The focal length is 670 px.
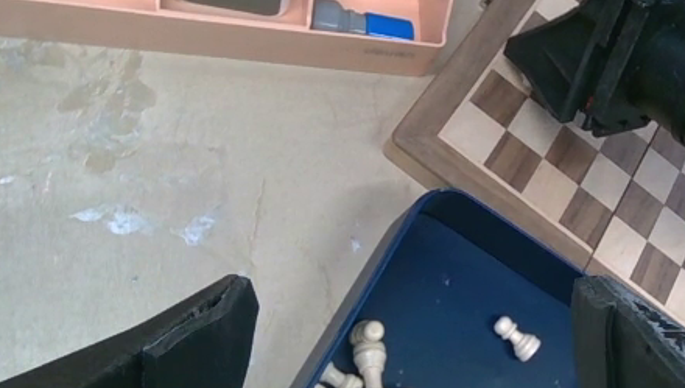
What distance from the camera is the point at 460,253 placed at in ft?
1.329

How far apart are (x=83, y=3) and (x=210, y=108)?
0.273ft

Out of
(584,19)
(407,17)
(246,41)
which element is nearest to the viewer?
(584,19)

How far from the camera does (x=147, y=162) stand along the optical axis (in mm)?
388

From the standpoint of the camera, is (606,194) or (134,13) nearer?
(134,13)

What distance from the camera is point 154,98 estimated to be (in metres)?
0.399

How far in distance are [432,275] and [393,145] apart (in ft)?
0.264

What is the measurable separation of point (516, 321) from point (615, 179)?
114mm

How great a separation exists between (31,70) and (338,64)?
167 millimetres

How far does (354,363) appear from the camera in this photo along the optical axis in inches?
14.83

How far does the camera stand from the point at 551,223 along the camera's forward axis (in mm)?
398

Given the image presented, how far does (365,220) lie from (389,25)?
120mm

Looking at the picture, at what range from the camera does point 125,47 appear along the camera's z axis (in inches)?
15.81

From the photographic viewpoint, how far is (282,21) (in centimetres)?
39.6

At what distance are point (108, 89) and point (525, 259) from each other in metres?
0.254

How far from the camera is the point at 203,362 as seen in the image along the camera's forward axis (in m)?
0.121

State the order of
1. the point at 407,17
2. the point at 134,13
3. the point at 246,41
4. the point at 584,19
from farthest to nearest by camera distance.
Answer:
the point at 407,17 > the point at 246,41 > the point at 134,13 > the point at 584,19

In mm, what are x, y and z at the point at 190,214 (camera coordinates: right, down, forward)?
(-80, 11, 384)

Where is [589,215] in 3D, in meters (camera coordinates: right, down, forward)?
(0.156, 0.014, 0.404)

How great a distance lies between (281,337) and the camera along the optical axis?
0.375m

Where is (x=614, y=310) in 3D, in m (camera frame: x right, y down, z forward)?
(0.049, 0.021, 0.115)

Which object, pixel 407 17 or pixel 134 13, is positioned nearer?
pixel 134 13

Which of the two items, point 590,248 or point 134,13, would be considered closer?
point 134,13
